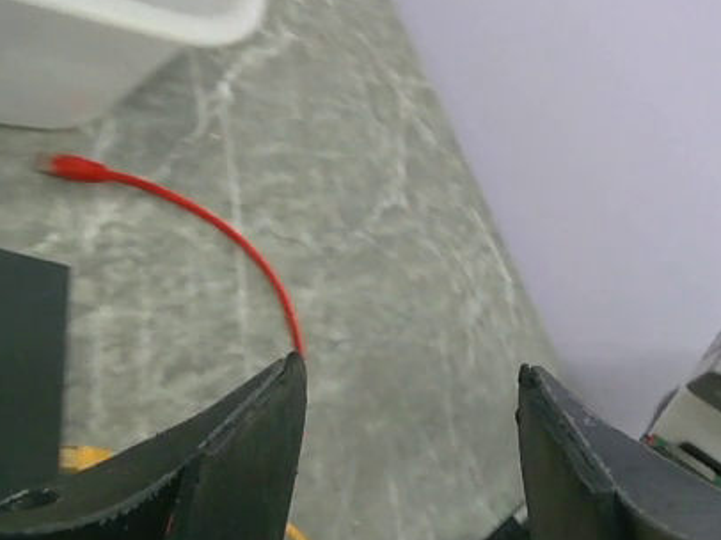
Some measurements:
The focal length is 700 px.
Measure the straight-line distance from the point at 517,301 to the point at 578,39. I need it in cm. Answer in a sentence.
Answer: Measured point to point, the point at 517,301 and the point at 578,39 are 31.4cm apart.
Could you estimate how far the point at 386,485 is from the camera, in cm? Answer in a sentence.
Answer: In this image, the depth of the point at 386,485 is roughly 52.9cm.
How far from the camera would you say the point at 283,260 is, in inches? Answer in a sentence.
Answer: In camera coordinates, the point at 283,260 has a depth of 21.9in.
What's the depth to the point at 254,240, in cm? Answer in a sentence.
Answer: Along the camera's viewing axis, the point at 254,240 is 54.3cm out.
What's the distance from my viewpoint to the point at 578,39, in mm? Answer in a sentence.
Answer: Relative to the camera, the point at 578,39 sits at a depth of 797mm.
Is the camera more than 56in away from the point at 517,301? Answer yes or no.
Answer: no
